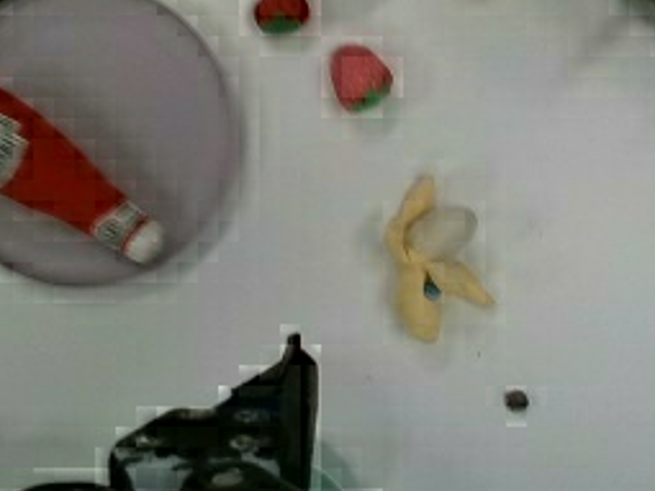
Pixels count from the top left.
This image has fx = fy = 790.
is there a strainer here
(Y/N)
N
Guess how far the table near [581, 227] is from the lens. Reply in plain English. Write not visible for anything that's not in the picture.
The table near [581, 227] lies at roughly 61.9cm from the camera.
Find the banana. Give the pixel, then the depth in centimetres. Write not visible for anything that's not in the picture.
[430, 258], 58.1cm
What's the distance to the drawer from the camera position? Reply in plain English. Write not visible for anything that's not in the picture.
not visible
